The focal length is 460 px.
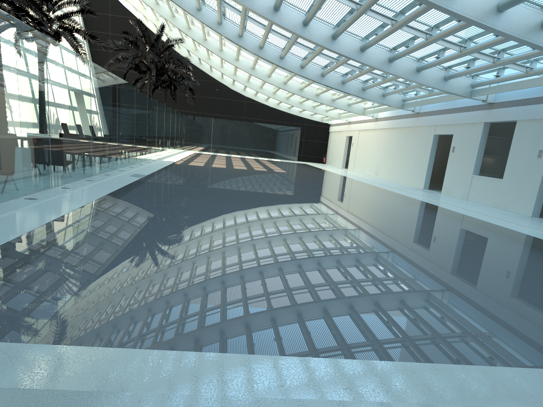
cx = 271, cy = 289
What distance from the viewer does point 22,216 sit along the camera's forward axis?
6.21 m

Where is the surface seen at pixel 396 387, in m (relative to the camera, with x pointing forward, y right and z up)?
(2.68, 0.73, -0.57)

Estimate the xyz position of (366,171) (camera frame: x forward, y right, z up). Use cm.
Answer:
(2824, 578, 722)

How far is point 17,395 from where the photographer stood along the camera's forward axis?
2177mm

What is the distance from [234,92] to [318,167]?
10.8 meters

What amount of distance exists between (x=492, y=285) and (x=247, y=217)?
14.3 ft

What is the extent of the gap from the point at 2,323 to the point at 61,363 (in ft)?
2.49

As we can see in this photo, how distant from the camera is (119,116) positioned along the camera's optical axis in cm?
1404

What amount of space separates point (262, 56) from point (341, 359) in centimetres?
1949

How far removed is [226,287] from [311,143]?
37024 mm

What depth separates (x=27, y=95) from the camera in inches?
296

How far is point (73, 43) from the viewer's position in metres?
18.2

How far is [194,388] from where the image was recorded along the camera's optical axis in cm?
244

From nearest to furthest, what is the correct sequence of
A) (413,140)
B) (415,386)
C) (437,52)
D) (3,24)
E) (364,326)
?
(415,386) < (364,326) < (3,24) < (437,52) < (413,140)

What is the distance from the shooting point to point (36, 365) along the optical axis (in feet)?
8.26

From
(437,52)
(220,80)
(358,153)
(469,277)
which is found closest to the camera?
(469,277)

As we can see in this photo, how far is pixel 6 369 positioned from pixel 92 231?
3696 mm

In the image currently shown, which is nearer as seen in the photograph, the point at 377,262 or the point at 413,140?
the point at 377,262

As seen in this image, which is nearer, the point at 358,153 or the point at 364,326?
the point at 364,326

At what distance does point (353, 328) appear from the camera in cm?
355

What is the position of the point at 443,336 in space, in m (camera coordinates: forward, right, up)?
(3.59, 1.34, -0.36)

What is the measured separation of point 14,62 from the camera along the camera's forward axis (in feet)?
23.0
